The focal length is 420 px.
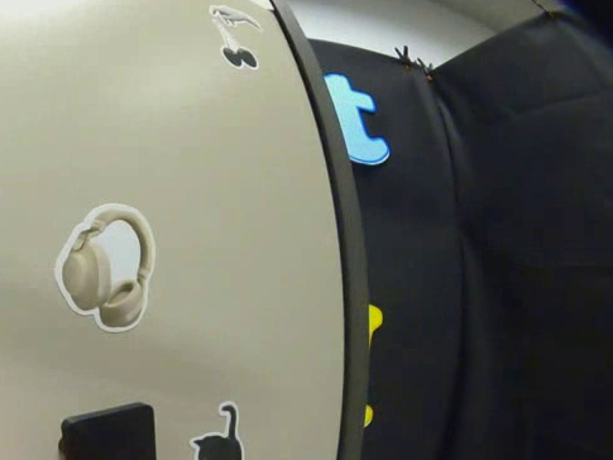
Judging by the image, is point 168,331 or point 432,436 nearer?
point 168,331

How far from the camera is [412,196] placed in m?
0.836

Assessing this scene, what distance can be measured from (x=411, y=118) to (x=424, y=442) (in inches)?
31.01

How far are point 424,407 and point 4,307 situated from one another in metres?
0.868

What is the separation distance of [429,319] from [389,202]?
0.267 metres

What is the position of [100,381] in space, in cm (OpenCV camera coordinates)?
(-6.3, 5.3, 10.5)

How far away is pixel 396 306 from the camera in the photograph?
0.768 meters

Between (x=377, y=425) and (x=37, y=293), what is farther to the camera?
(x=377, y=425)

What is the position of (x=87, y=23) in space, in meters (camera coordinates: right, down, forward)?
(-0.074, -0.106, 0.135)

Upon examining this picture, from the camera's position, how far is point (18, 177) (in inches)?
4.05

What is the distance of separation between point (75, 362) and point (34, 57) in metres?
0.129

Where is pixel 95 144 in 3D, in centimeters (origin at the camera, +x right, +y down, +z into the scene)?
(-6.9, -3.7, 12.6)

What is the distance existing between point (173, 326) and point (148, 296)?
15 mm

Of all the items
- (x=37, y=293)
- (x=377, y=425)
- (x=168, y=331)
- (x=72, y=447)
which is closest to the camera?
(x=72, y=447)

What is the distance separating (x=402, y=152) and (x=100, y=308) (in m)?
0.820

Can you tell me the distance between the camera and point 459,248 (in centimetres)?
87.5

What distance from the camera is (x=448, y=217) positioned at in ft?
2.865

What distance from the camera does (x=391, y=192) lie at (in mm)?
809

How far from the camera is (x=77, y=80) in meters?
0.127

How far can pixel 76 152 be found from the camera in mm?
121

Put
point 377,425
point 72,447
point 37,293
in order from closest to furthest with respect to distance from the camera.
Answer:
point 72,447 → point 37,293 → point 377,425

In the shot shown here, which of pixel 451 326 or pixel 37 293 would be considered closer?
pixel 37 293

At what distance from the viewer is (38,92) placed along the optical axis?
11.5 centimetres
